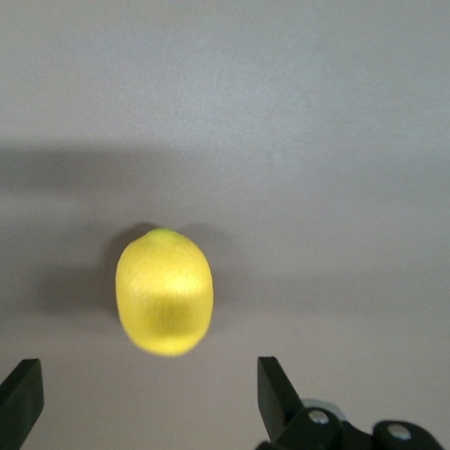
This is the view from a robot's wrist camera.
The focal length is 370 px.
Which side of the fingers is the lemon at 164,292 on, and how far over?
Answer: 0.2 inches right.
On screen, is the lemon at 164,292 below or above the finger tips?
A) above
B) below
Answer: A) above
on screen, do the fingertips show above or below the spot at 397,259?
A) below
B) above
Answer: A) below
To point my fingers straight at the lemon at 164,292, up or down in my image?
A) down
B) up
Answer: B) up
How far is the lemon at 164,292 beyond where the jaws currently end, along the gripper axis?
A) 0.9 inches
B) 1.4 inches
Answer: B) 1.4 inches
